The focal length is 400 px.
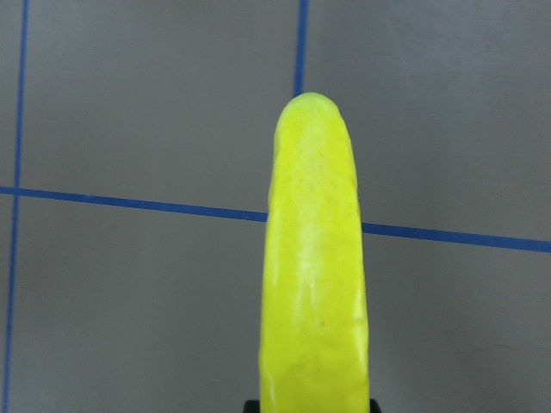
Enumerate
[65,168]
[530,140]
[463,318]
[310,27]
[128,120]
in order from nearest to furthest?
[530,140] → [463,318] → [310,27] → [128,120] → [65,168]

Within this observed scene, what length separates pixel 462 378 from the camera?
1.098 feet

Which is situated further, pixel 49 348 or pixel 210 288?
pixel 49 348

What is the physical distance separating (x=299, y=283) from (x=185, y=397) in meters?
0.364

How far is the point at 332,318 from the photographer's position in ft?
0.408

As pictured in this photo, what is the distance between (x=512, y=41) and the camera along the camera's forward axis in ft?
1.034

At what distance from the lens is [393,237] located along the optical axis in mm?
350

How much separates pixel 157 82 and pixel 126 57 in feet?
0.170

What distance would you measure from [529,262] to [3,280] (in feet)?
1.943

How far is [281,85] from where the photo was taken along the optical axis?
0.376 m

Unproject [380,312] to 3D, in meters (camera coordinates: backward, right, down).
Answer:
(-0.356, 0.094, 0.097)

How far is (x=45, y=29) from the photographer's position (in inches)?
19.06

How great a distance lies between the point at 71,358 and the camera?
1.597ft

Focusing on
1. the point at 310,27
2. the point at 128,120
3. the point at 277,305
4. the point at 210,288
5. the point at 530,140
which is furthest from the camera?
the point at 128,120

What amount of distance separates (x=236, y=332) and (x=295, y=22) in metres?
0.307

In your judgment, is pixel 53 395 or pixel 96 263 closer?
pixel 96 263

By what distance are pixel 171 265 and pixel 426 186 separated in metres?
0.270

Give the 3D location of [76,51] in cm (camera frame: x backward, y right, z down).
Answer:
(-46.7, -23.5, -18.2)

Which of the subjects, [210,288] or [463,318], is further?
[210,288]

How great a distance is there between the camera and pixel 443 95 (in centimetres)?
33.2

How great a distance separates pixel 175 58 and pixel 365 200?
0.808 ft

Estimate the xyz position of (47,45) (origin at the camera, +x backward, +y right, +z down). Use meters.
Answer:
(-0.484, -0.279, -0.196)

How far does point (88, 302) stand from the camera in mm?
475
